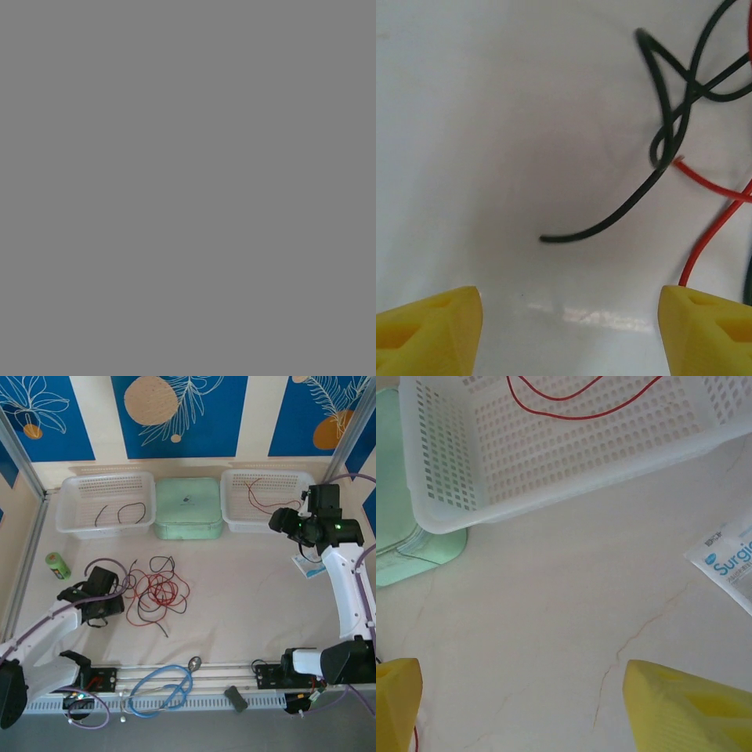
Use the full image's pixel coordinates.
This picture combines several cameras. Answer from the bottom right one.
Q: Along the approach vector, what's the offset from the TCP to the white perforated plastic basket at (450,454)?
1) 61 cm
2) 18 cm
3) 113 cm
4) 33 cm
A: 4)
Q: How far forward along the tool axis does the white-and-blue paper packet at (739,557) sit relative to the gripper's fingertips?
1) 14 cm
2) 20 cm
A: 2)
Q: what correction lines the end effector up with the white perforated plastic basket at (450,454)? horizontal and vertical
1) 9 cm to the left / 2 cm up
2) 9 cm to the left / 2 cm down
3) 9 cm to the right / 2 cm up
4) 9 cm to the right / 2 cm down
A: 1)
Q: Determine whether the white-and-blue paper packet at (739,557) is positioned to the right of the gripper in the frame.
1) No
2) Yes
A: 2)
